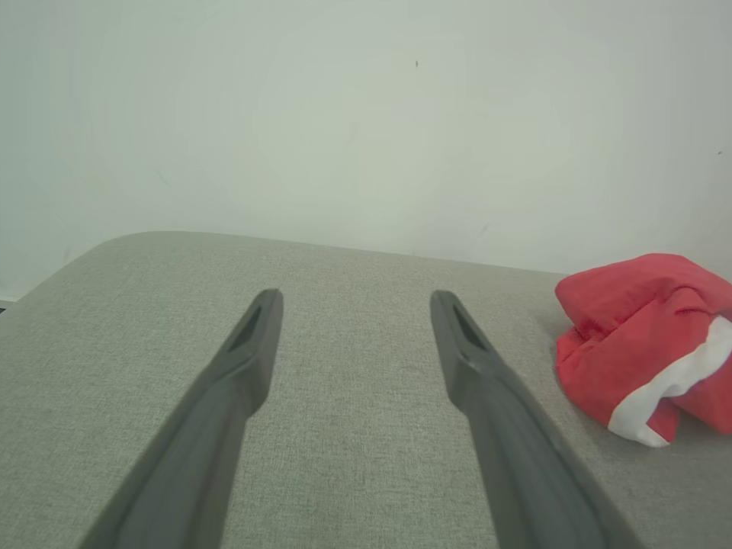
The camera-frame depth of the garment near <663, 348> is 24.4 centimeters.
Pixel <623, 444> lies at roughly 26.4 centimeters from the camera.
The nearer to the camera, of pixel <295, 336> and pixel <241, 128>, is pixel <295, 336>.
